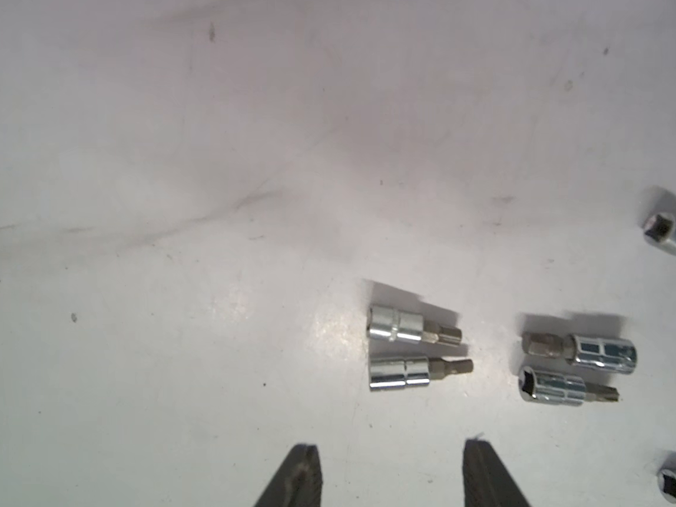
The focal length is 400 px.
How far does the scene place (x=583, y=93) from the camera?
0.10 meters

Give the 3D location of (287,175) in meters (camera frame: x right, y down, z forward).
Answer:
(-0.015, -0.022, 0.119)

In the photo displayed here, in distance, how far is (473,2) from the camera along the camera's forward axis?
0.10 metres

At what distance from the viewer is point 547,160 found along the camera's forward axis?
0.11 meters

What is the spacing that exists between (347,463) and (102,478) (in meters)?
0.10

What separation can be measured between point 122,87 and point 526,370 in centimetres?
15.6

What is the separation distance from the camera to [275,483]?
0.08 m

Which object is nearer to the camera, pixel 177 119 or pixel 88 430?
pixel 177 119

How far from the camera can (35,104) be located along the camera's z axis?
0.374 feet

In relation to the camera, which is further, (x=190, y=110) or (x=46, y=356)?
(x=46, y=356)

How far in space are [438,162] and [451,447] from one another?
0.366 ft

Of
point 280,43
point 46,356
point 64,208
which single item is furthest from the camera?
point 46,356

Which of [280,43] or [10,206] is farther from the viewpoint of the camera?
[10,206]

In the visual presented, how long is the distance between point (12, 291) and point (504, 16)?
0.17 meters

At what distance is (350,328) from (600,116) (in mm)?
100

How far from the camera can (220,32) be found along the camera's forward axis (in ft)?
0.34

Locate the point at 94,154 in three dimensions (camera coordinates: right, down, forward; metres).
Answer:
(-0.069, -0.027, 0.119)

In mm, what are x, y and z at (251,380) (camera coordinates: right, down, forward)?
(-31, 43, 151)

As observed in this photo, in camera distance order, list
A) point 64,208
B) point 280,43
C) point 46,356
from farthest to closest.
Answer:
point 46,356 → point 64,208 → point 280,43

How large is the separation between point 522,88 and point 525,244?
46 millimetres

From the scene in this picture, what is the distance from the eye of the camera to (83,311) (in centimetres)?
14.1

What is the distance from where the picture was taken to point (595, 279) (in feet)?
0.42

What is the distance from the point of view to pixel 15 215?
0.13m
